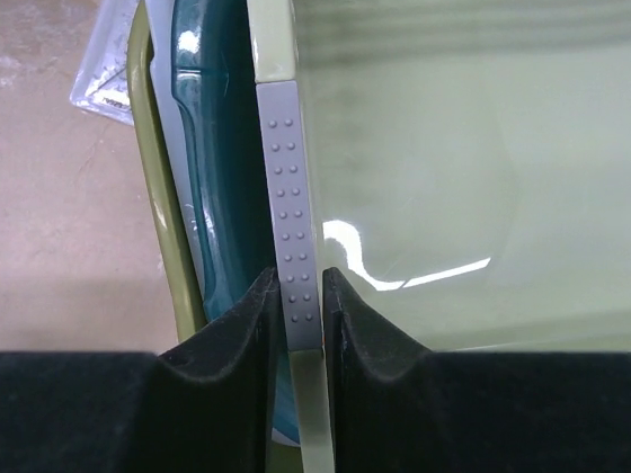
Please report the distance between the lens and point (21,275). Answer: About 34.1 cm from the camera.
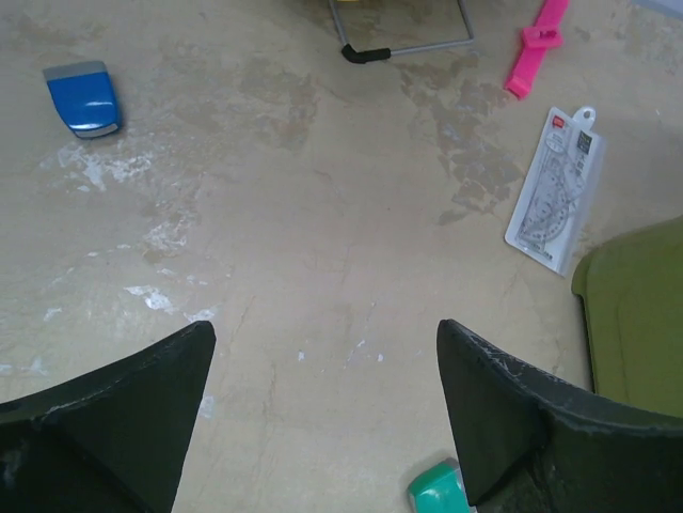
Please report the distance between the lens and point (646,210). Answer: About 48.0 cm from the camera.
